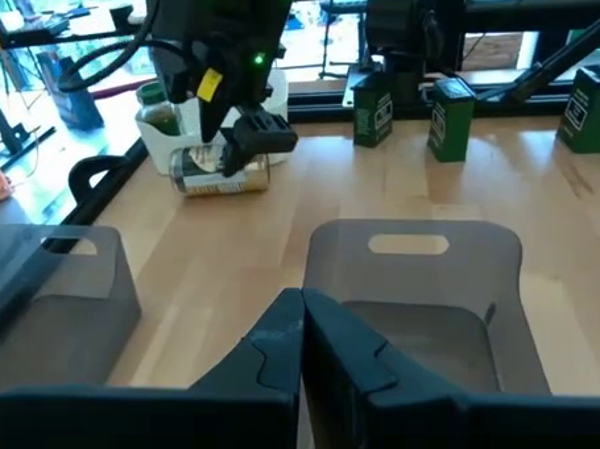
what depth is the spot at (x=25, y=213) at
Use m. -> The spot at (x=25, y=213) sits about 2.064m away.
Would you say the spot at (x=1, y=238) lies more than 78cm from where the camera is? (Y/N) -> N
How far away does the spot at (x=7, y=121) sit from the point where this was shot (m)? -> About 2.493m.
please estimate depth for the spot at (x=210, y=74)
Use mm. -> Estimated at 370mm.
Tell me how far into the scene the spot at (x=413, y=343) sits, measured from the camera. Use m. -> Roughly 0.324m from the viewpoint.
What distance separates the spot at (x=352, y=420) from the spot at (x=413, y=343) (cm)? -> Looks like 27.5cm.
